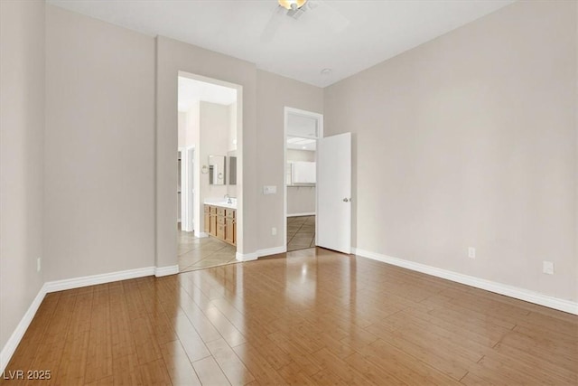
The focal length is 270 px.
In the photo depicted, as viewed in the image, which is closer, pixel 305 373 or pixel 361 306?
pixel 305 373

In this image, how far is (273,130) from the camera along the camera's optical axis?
4625 mm

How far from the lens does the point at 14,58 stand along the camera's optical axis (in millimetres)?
1994

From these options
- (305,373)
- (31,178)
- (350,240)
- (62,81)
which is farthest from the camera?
(350,240)

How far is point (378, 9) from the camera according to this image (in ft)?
9.73

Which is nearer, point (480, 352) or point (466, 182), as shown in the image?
point (480, 352)

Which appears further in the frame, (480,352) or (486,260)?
(486,260)

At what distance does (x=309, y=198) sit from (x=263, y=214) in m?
6.28

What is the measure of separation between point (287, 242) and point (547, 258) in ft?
12.9

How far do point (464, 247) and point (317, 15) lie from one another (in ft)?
10.5

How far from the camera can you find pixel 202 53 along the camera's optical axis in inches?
151

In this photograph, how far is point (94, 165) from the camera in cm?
315

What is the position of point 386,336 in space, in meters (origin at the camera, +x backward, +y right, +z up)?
(-2.10, 0.75, -1.12)

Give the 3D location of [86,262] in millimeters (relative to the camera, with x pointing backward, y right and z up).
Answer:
(-3107, -2336, -801)

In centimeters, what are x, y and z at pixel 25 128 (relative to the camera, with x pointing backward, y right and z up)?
(-225, -220, 54)

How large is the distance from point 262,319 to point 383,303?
124 cm

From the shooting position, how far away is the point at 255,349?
6.31 feet

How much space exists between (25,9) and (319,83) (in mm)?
3998

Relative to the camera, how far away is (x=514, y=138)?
2861mm

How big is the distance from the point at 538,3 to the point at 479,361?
133 inches

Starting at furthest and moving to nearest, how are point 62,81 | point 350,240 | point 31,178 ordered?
point 350,240, point 62,81, point 31,178

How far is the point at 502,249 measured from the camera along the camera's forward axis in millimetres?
2955

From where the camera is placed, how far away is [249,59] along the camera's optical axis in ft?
13.7
